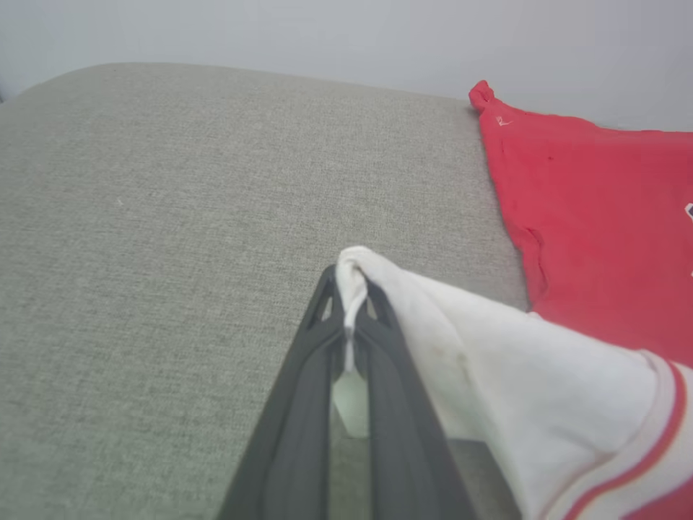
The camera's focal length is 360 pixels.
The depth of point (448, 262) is 7.2 inches.
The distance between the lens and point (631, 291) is 7.0 inches.
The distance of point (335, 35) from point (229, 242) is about 17.3 inches.
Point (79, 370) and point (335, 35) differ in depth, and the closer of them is point (79, 370).
